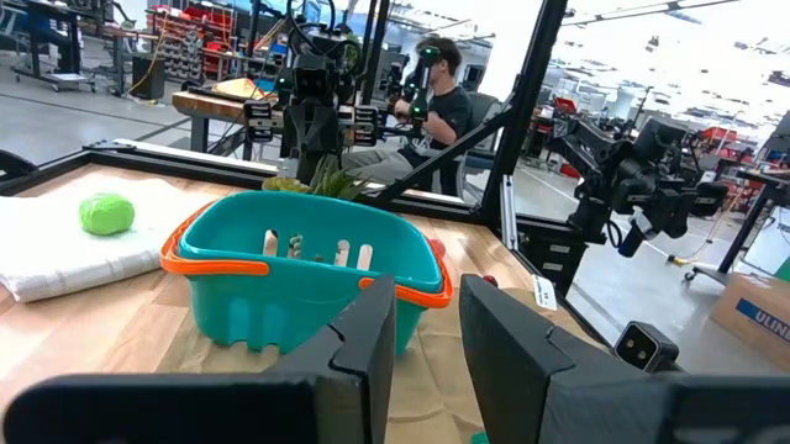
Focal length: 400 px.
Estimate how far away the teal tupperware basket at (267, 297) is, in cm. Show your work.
Physical size ≈ 21.9 cm
Edge pixels: (168, 270), (445, 273)
Apparent size = √((445 - 168)² + (273 - 270)²) = 277 px
Depth = focal length · physical size / apparent size = 400 · 21.9 / 277 = 31.6 cm
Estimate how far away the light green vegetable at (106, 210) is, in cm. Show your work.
Physical size ≈ 4.4 cm
Edge pixels: (106, 194), (106, 234)
Apparent size = 234 - 194 = 40 px
Depth = focal length · physical size / apparent size = 400 · 4.4 / 40 = 44.0 cm
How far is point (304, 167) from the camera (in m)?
0.703
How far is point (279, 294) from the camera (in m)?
0.300
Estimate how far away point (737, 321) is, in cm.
267.7
